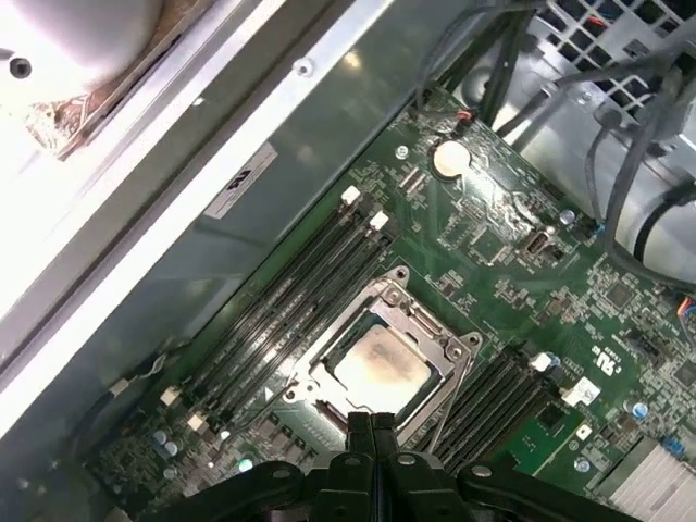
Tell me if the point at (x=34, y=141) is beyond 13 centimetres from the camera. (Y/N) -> Y
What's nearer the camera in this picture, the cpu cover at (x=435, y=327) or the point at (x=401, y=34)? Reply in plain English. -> Out of the cpu cover at (x=435, y=327) and the point at (x=401, y=34), closest to the camera is the point at (x=401, y=34).
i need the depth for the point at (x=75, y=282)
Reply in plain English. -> The distance between the lens and the point at (x=75, y=282) is 10.0 centimetres.
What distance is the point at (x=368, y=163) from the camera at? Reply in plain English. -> Seen from the camera, the point at (x=368, y=163) lies at a depth of 24.8 centimetres.
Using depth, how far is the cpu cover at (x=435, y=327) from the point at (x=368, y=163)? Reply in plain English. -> A straight line from the cpu cover at (x=435, y=327) to the point at (x=368, y=163) would be 10.0 centimetres long.
